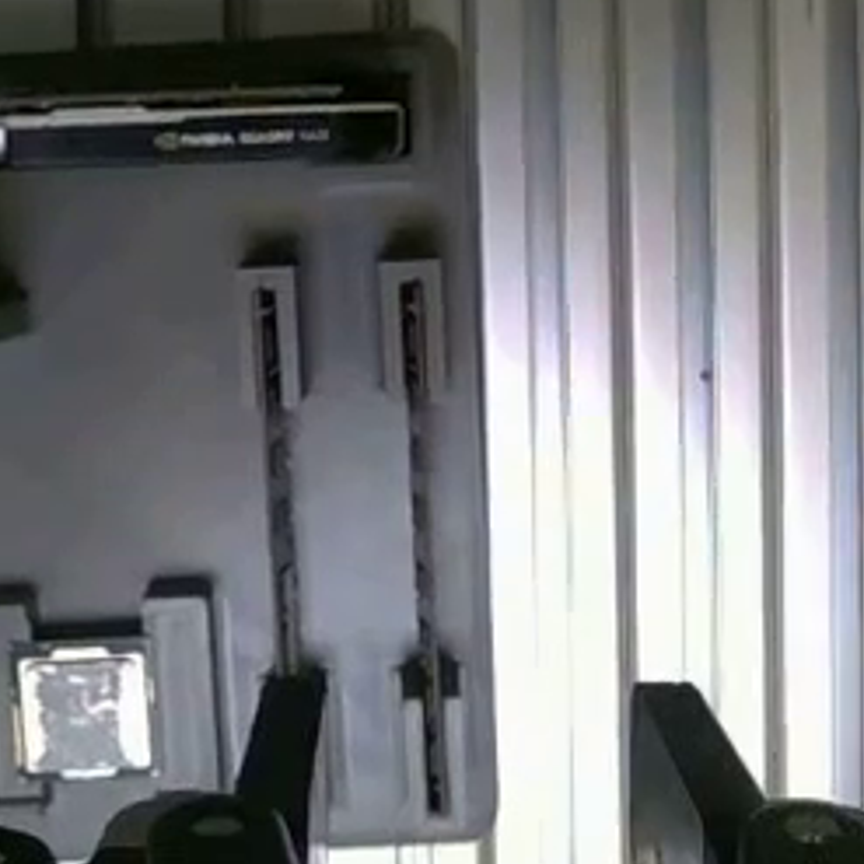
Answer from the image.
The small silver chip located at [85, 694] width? About 3.4 centimetres
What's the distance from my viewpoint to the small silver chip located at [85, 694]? About 35.5 centimetres
